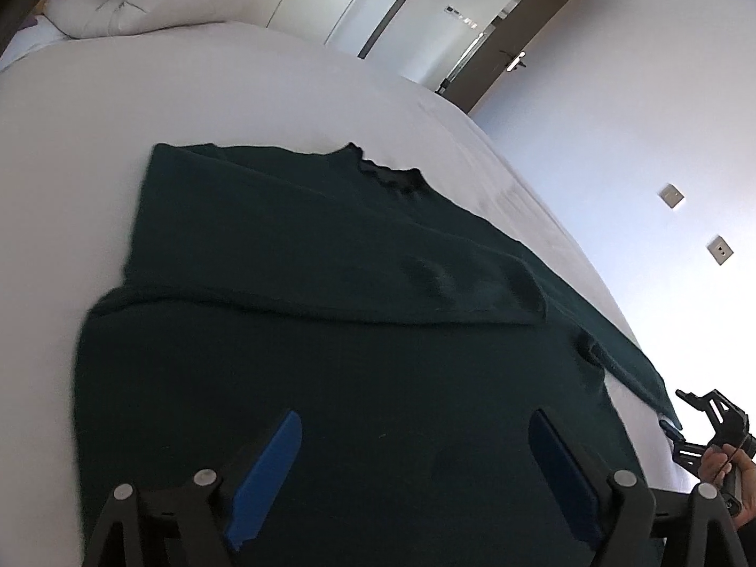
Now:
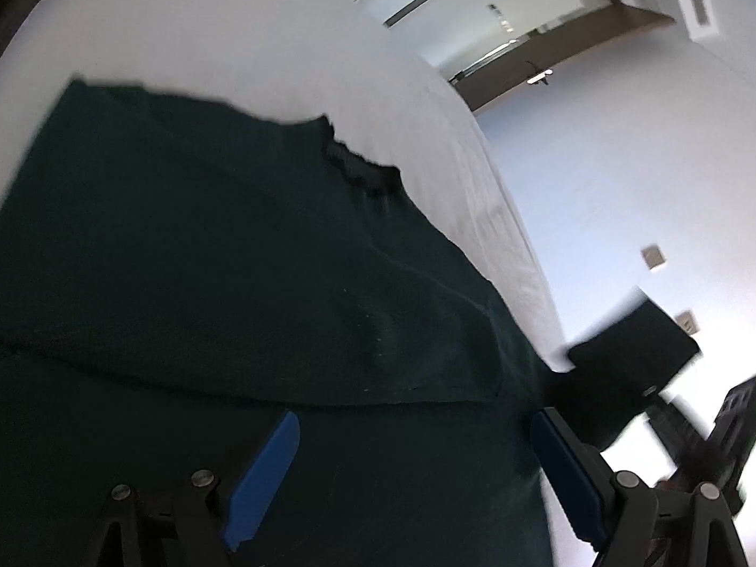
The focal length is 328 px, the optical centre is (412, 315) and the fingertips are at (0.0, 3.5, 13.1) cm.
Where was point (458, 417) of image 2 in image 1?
[514, 336]
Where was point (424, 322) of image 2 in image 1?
[469, 268]
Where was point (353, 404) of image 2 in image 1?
[427, 321]
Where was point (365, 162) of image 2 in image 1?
[392, 170]
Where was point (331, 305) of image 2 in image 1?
[395, 261]
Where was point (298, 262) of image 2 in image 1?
[365, 239]
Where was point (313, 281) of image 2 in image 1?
[378, 248]
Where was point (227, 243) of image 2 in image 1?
[313, 232]
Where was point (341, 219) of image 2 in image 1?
[387, 210]
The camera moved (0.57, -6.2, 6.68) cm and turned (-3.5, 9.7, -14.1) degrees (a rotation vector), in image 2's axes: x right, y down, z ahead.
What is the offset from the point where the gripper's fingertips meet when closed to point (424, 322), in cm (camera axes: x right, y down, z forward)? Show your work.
Match in image 1: (469, 268)
Lens distortion: small
Without the rotation = (469, 268) rotated by (3.5, -9.7, 14.1) degrees = (426, 257)
Parallax in y = 257 - 322 = -65 px
Pixels from centre = 257 - 315 = -58 px
Depth = (focal length · move down - pixels from centre · move ahead) / parallax = (328 · (-6.2) - (-58) · 6.68) / (-65) = (-2033.6 - (-387.44)) / (-65) = -1646.16 / (-65) = 25.3 cm
Right of the camera = (x - centre x) · depth / focal length = (424 - 412) · 25.3 / 328 = 0.9 cm
Down from the camera = (y - centre y) · depth / focal length = (322 - 315) · 25.3 / 328 = 0.5 cm
Offset = (right, down, depth) - fingertips = (0.9, 0.5, 25.3) - (0.0, 3.5, 13.1) = (0.9, -3.0, 12.2) cm
Between the fingers? no
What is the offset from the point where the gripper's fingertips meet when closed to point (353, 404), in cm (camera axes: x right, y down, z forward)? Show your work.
Match in image 1: (427, 321)
Lens distortion: small
Without the rotation = (427, 321) rotated by (3.5, -9.7, 14.1) degrees = (372, 298)
Parallax in y = 298 - 404 = -106 px
Pixels from centre = 298 - 315 = -17 px
Depth = (focal length · move down - pixels from centre · move ahead) / parallax = (328 · (-6.2) - (-17) · 6.68) / (-106) = (-2033.6 - (-113.56)) / (-106) = -1920.04 / (-106) = 18.1 cm
Right of the camera ≈ -3.4 cm
Down from the camera ≈ 5.1 cm
Offset = (right, down, depth) - fingertips = (-3.4, 5.1, 18.1) - (0.0, 3.5, 13.1) = (-3.4, 1.6, 5.0) cm
Between the fingers? no
